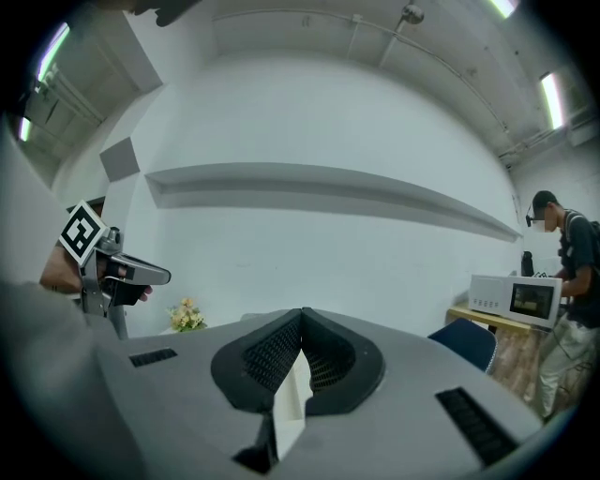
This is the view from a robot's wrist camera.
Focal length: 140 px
Operator: What's nearer the camera in this picture, the spot at pixel <187, 175> or the spot at pixel <419, 278>?
A) the spot at pixel <419, 278>
B) the spot at pixel <187, 175>
Robot: B
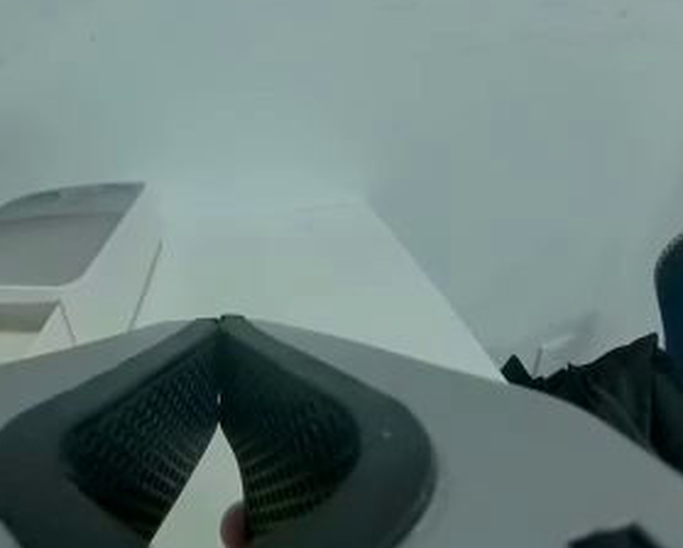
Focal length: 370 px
Operator: What's nearer the camera in this picture, the spot at pixel <106, 106> or the spot at pixel <446, 314>?
A) the spot at pixel <446, 314>
B) the spot at pixel <106, 106>
Robot: A
